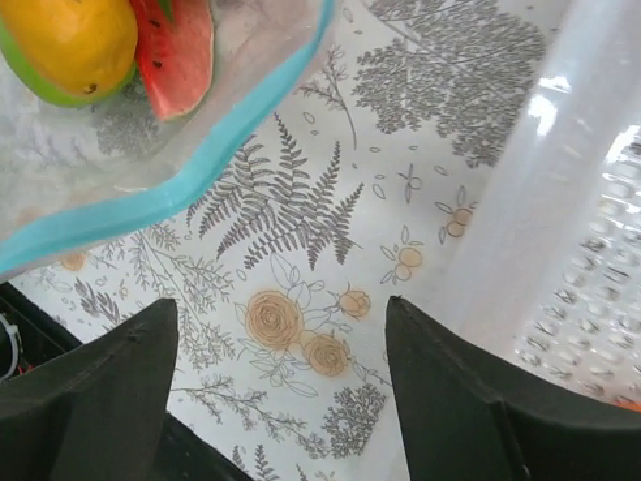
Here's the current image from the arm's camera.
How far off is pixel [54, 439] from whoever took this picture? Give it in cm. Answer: 6.9 centimeters
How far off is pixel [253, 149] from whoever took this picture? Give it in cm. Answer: 31.6 centimeters
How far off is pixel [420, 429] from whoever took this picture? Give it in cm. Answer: 11.5 centimeters
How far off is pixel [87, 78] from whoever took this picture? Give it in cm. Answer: 23.7 centimeters
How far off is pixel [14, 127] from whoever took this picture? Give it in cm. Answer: 38.3 centimeters
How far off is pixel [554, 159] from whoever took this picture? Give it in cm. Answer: 16.9 centimeters
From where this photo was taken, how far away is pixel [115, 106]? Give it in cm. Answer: 34.6 centimeters
